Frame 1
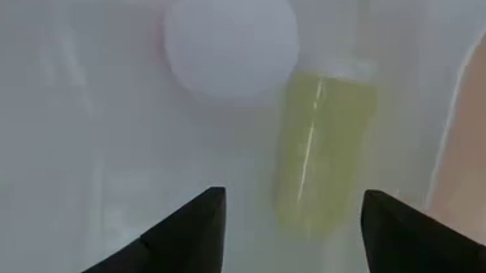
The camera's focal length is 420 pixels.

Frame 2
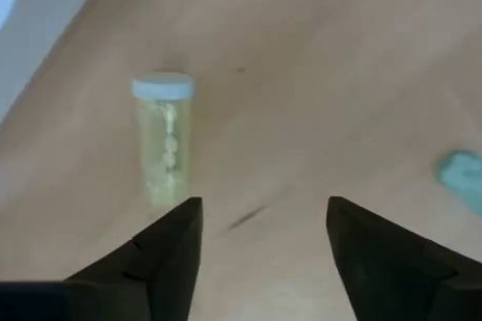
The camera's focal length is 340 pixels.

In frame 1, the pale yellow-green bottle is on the right.
